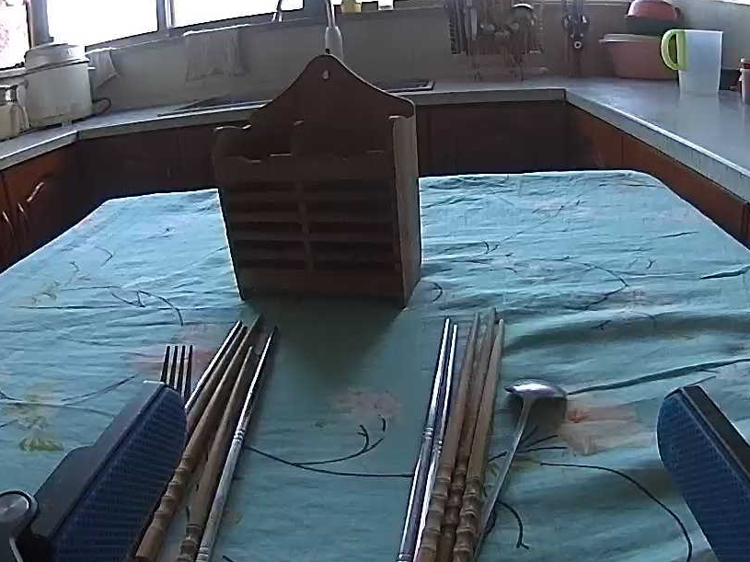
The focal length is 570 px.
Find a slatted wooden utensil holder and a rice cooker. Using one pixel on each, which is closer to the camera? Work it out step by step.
Slatted wooden utensil holder: pixel (317, 183), depth ≈ 40.2 cm
Rice cooker: pixel (56, 83), depth ≈ 168.1 cm
Compare the depths: 40.2 < 168.1
Answer: slatted wooden utensil holder
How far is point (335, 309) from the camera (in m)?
0.418
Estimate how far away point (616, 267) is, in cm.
44.7
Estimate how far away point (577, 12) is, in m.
1.680
